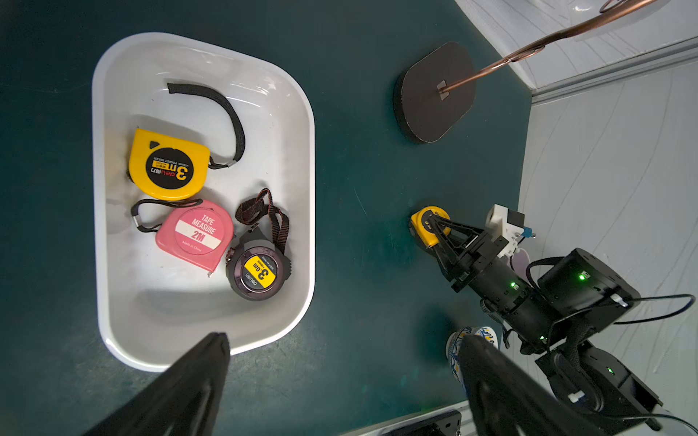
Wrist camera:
The spot at pixel (144, 234) and the spot at pixel (223, 178): which one is nearer to the camera? Answer: The spot at pixel (144, 234).
quick q: the spot at pixel (448, 360) farther from cam than the spot at pixel (328, 214)? Yes or no? Answer: Yes.
In this photo, does the spot at pixel (354, 45) lie less than 23 inches from the point the shot was taken from? Yes or no? Answer: Yes.
what is distance between the spot at pixel (448, 360) and the spot at pixel (144, 234)
(in inches) Answer: 20.0 inches.
Say the depth of the spot at pixel (157, 302). (in inches) Answer: 9.2 inches.
distance camera the spot at pixel (155, 314)
(in inches) Answer: 9.1 inches.
